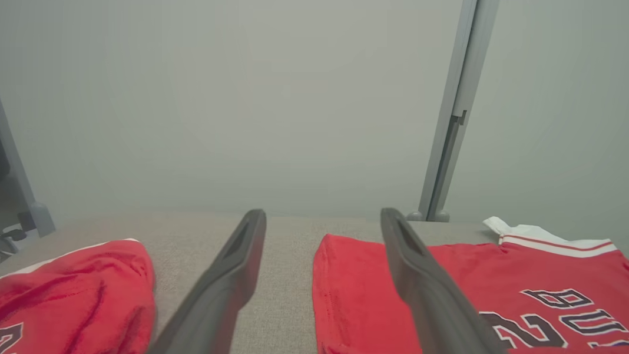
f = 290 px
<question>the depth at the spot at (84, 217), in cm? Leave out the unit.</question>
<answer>74</answer>
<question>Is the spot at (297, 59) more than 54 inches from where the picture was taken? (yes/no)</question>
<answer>No</answer>
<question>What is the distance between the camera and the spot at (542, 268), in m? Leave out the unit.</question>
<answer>0.32</answer>
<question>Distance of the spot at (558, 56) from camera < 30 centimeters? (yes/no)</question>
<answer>No</answer>
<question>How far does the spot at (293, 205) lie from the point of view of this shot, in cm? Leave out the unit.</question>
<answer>74</answer>
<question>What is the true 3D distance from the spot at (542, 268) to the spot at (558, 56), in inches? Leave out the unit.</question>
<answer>21</answer>
